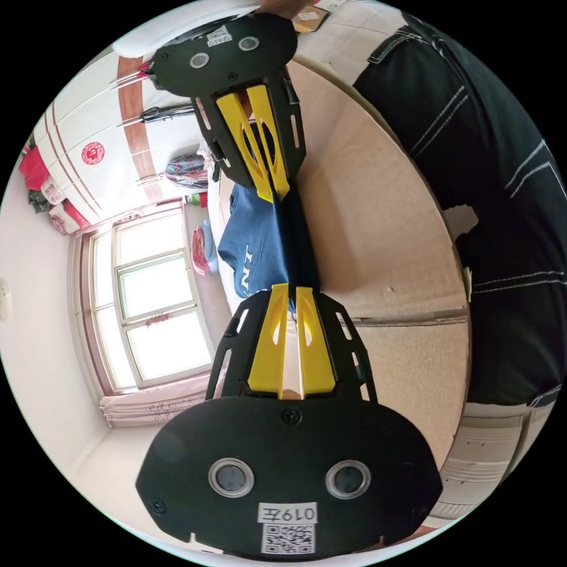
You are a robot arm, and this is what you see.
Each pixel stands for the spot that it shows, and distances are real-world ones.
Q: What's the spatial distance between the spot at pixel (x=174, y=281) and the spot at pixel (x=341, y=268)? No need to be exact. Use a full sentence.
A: The vector from the spot at pixel (x=174, y=281) to the spot at pixel (x=341, y=268) has a length of 373 cm.
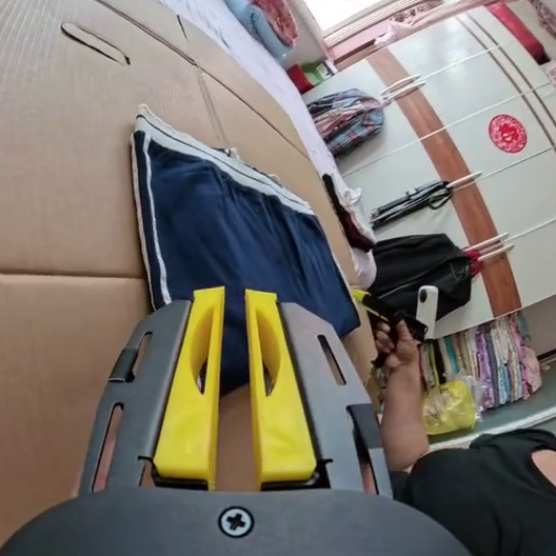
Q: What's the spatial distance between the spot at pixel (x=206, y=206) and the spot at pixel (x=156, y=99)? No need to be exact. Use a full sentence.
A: The vector from the spot at pixel (x=206, y=206) to the spot at pixel (x=156, y=99) has a length of 24 cm.
